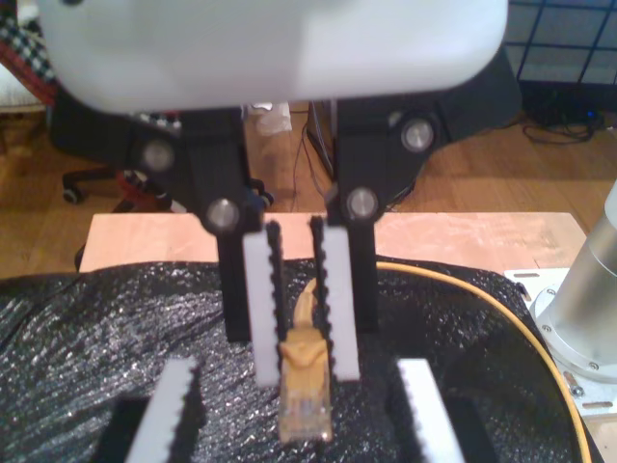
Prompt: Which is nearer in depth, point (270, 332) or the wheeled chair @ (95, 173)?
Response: When point (270, 332) and the wheeled chair @ (95, 173) are compared by distance to the camera, the closer is point (270, 332).

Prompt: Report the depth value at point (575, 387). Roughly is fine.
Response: Along the camera's viewing axis, point (575, 387) is 57 cm out.

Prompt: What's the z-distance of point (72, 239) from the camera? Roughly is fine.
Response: In this image, the depth of point (72, 239) is roughly 179 cm.

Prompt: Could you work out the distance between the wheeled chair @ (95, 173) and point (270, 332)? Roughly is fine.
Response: The direct distance between the wheeled chair @ (95, 173) and point (270, 332) works out to 187 cm.

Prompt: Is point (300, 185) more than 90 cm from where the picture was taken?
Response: Yes.

